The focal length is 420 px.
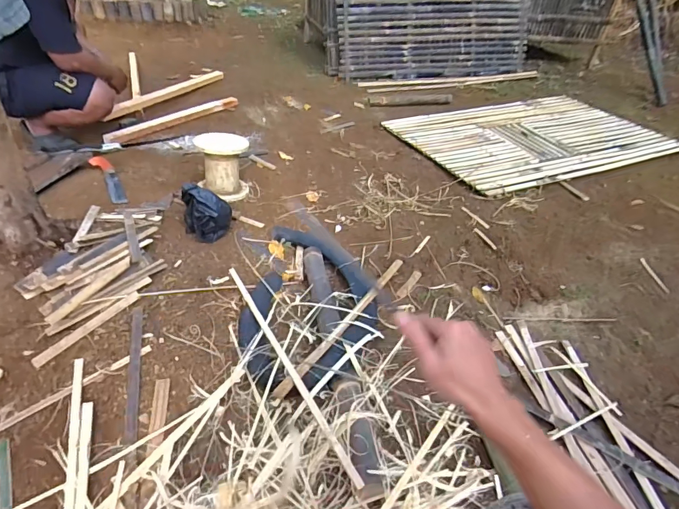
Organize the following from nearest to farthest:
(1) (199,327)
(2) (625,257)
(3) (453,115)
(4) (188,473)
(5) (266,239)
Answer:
(4) (188,473) → (1) (199,327) → (5) (266,239) → (2) (625,257) → (3) (453,115)

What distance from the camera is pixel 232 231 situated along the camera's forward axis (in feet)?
4.66

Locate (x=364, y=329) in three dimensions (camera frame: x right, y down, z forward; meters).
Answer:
(0.062, 0.185, 1.035)

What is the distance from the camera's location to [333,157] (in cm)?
204.8

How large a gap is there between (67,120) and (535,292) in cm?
186.7

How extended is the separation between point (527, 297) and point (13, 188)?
1429 millimetres

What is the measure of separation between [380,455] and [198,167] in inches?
56.66

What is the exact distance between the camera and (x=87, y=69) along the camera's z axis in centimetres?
170.2

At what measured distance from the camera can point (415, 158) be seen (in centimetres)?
213.4

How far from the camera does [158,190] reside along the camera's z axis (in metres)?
1.57

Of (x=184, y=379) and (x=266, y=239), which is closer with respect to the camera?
(x=184, y=379)

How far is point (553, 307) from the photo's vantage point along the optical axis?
51.11 inches

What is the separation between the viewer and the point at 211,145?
60.29 inches

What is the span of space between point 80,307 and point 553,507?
3.362ft

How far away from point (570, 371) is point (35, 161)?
1966 millimetres

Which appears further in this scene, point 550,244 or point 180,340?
point 550,244

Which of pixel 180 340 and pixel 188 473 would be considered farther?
pixel 180 340

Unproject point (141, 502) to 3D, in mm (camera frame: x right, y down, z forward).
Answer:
(-358, 449, 763)

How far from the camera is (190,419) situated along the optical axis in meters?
0.88

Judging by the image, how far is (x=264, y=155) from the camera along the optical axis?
198.2 cm

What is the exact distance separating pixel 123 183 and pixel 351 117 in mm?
1432

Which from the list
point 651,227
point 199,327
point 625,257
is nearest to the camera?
point 199,327

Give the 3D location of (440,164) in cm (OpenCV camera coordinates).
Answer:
(49.7, -44.2, 206.9)
